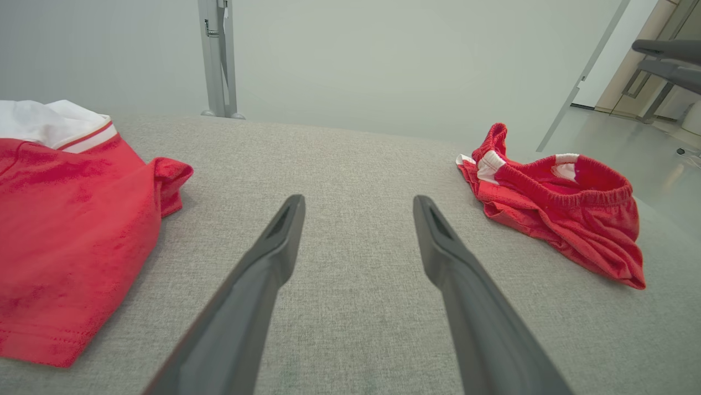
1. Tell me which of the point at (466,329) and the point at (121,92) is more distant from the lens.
point at (121,92)
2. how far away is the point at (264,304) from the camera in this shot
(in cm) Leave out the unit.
6.8
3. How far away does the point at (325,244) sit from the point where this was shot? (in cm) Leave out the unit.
21.8
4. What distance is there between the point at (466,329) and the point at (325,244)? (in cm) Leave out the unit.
16.3
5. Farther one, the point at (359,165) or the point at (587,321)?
point at (359,165)
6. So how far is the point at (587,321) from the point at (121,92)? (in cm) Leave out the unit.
89.3
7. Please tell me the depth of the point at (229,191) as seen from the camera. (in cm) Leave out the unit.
24.5
